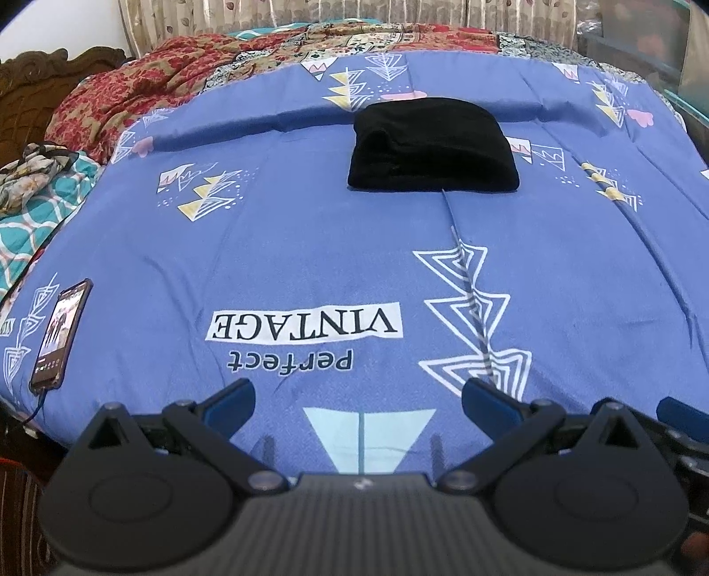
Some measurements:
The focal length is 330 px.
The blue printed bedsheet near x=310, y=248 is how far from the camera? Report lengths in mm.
The blue printed bedsheet near x=310, y=248 sits 326 millimeters from the camera.
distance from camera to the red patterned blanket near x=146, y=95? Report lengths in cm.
The red patterned blanket near x=146, y=95 is at a depth of 64.1 centimeters.
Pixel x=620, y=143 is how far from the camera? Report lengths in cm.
Pixel x=620, y=143 appears at a camera distance of 47.5 centimeters.
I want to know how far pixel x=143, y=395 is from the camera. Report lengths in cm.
Pixel x=143, y=395 is at a depth of 22.5 centimeters.
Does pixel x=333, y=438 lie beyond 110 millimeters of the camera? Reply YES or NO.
YES.
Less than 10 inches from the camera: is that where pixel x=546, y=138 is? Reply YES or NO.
NO.
